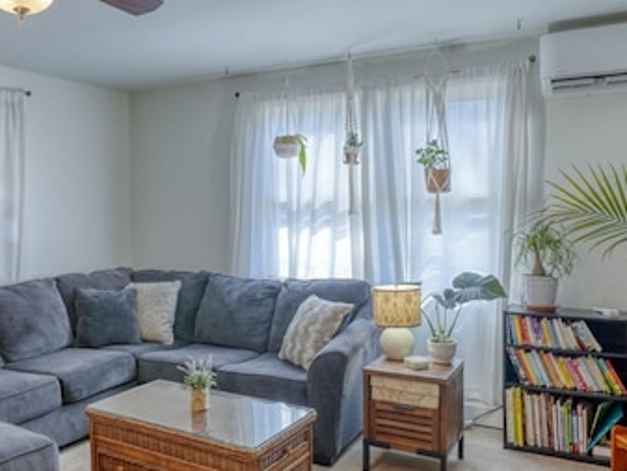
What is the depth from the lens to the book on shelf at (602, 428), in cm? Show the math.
Opposite edges: (623, 407), (585, 451)
Real size across the view: about 30.9 cm
Size in pixels = sqrt((623 - 585)^2 + (451 - 407)^2) = 58 px
Focal length: about 620 px
Distance from the camera = focal length * real size / size in pixels = 620 * 30.9 / 58 = 330.3 cm
